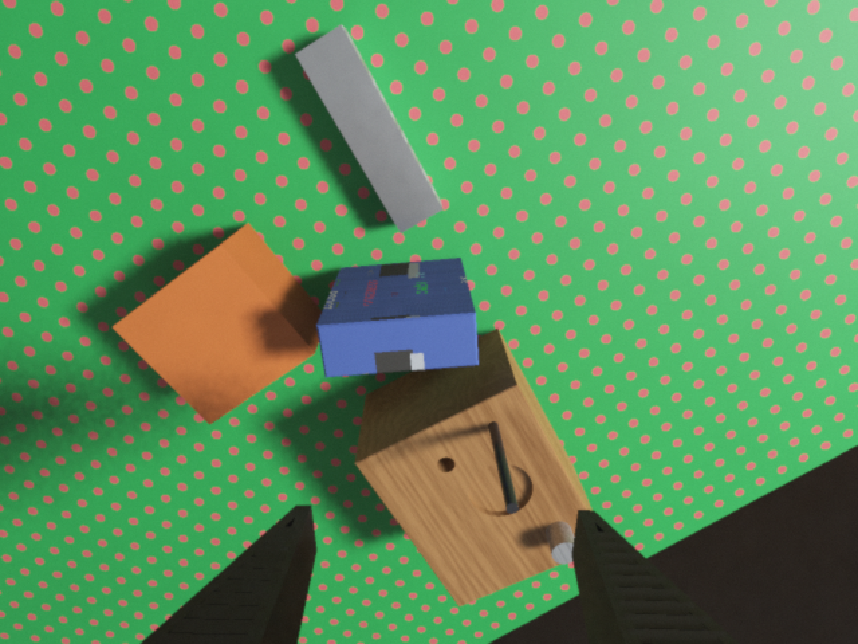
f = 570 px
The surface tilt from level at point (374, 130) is 0°.
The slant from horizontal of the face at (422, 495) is 0°.
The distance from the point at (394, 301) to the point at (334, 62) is 4 in.
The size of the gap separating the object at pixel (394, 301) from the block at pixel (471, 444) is 1 in.
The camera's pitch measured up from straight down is 22°.
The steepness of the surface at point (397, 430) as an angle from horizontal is 90°.
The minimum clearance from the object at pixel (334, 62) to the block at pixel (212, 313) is 2 in.
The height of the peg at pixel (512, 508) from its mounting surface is 2 in.
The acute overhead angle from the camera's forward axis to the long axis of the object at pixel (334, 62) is 26°.
